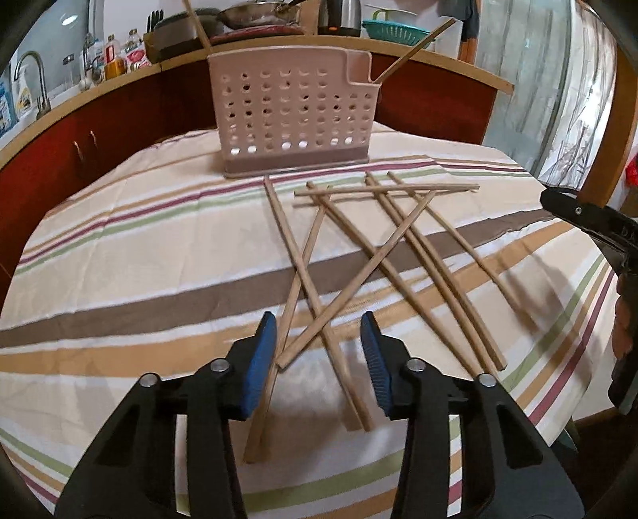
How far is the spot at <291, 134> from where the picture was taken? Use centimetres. Estimated at 24.0 centimetres.
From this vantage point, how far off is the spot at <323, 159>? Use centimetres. 27.4 centimetres from the camera.
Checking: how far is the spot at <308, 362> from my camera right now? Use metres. Depth: 0.134 metres.
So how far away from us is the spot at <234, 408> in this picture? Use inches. I'd estimate 2.4 inches.
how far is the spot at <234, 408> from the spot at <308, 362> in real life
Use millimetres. About 77 millimetres.
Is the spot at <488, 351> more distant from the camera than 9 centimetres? yes
